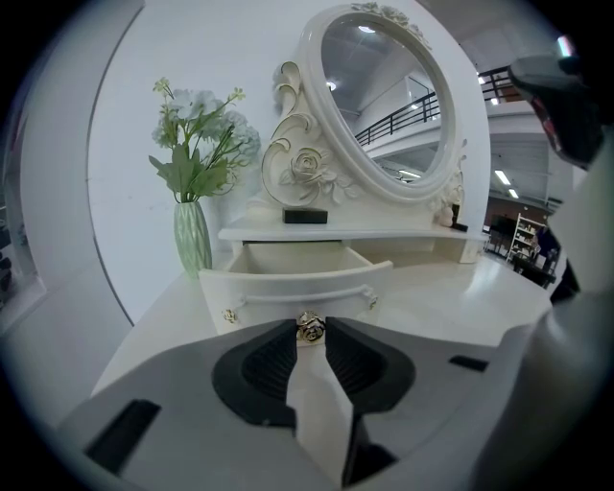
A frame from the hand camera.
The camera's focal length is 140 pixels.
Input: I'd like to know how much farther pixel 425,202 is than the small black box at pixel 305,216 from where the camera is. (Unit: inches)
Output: Estimated 5.0 inches.
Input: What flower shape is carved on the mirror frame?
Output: Rose
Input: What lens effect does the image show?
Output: Fisheye distortion with dark corners
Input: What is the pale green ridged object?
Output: It is a vase holding flowers.
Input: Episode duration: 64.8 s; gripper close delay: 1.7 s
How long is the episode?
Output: 64.8 s
